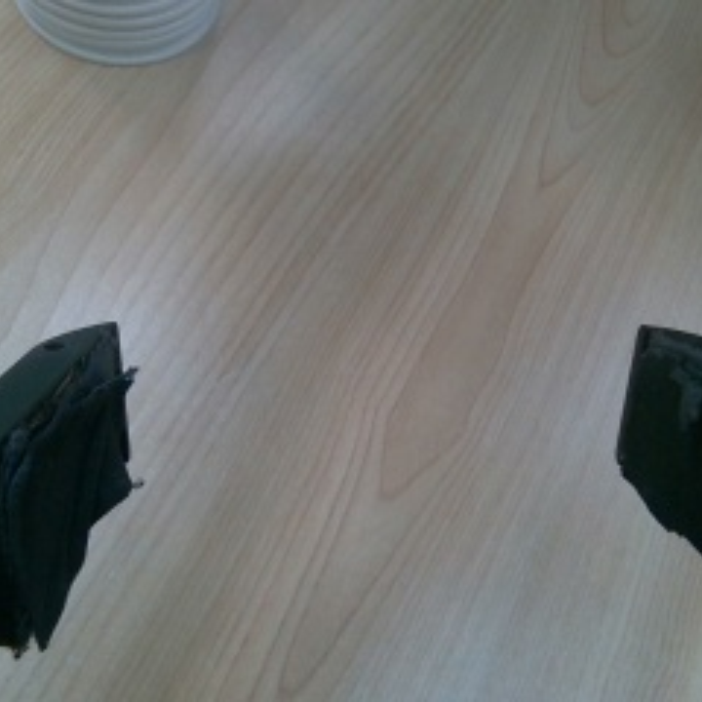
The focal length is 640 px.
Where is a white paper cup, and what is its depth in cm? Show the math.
Position in the image: (121, 33)
Endpoints: (36, 32), (209, 32)
Span in pixels = 209 - 36 = 173 px
Real span ≈ 5.6 cm
Depth = focal length · real span / span in pixels = 640 · 5.6 / 173 = 20.7 cm
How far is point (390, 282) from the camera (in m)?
0.203
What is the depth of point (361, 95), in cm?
22.5
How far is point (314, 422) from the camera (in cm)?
18.4
